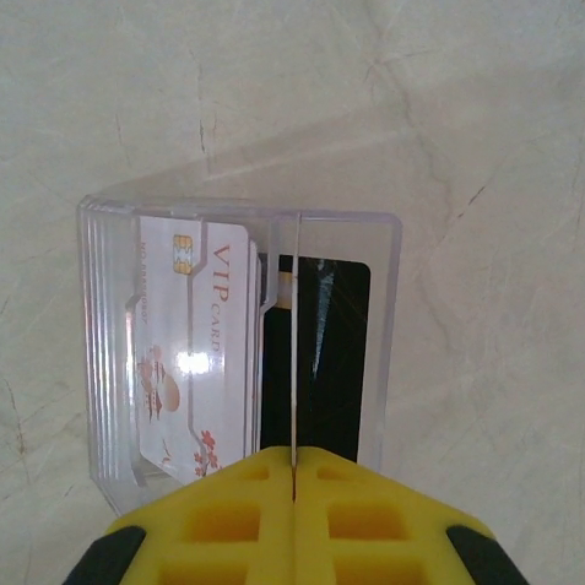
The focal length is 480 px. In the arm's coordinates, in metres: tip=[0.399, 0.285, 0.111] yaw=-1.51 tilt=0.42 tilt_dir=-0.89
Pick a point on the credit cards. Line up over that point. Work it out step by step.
Credit cards: pixel (206, 342)
Where the gripper would land: (254, 416)
Offset right in the image ≈ -0.008 m
Offset up in the image ≈ 0.015 m
Image right, in the arm's axes = (cos(yaw), sin(yaw)) = (cos(-1.51), sin(-1.51)) = (0.061, -0.998)
Image up, in the arm's axes = (-sin(yaw), cos(yaw)) = (0.998, 0.061)
Move = offset right × image right + offset up × image up = -0.008 × (0.061, -0.998) + 0.015 × (0.998, 0.061) = (0.014, 0.009) m
Goal = tip + move = (0.399, 0.285) + (0.014, 0.009) = (0.413, 0.294) m
Distance to move = √(0.014² + 0.009²) = 0.017 m
Lined up before the move (within 0.02 m)? 0.017 < 0.02, so yes
